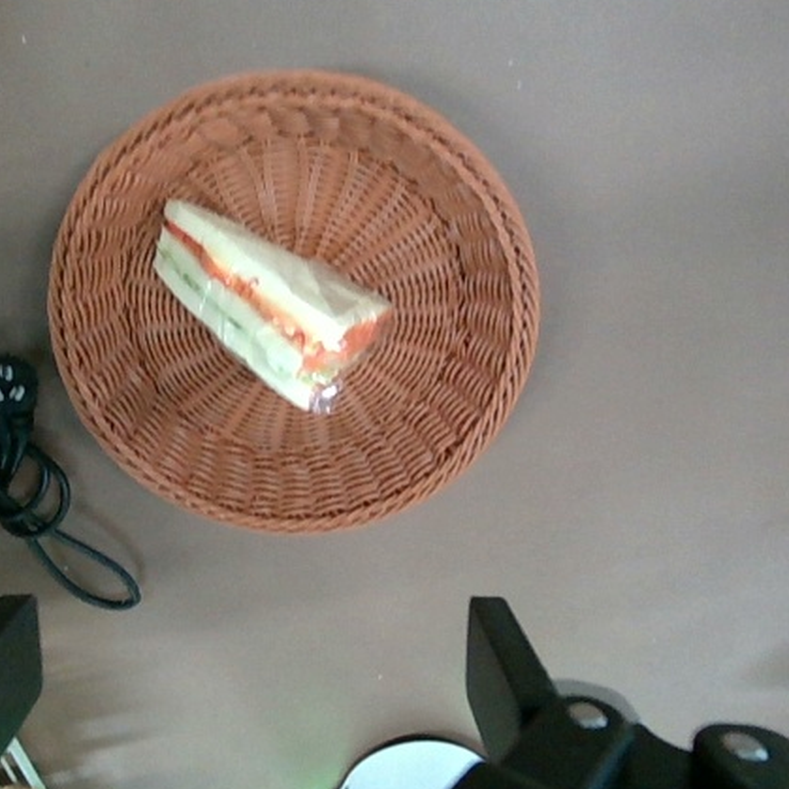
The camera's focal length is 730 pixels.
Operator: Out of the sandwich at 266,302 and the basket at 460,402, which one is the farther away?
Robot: basket
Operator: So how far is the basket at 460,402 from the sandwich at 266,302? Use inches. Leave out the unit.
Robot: 6.5
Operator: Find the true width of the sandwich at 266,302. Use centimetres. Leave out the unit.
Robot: 6.3
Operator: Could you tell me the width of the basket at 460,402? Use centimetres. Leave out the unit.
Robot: 29.2
